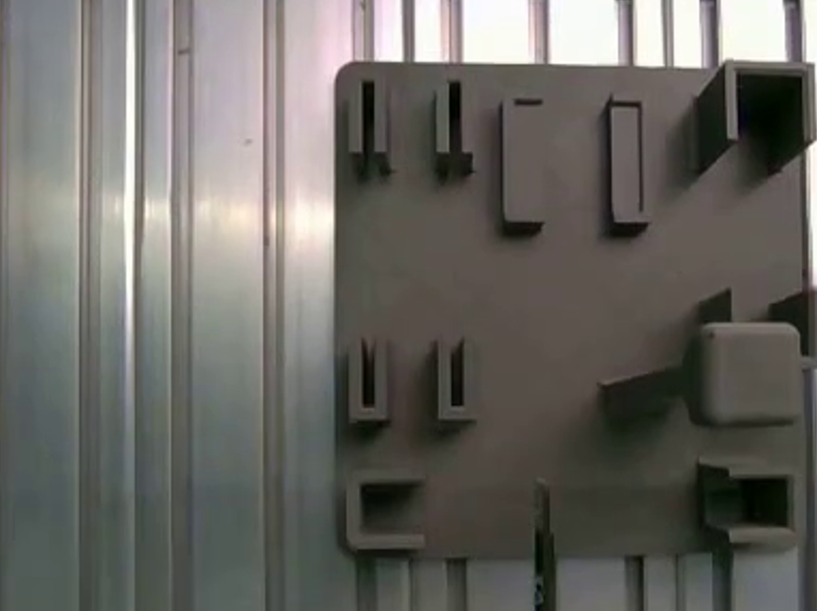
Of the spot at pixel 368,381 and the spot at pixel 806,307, the spot at pixel 368,381 is lower.
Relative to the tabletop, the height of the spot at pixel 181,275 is 0 cm.
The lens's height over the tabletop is 37 cm.
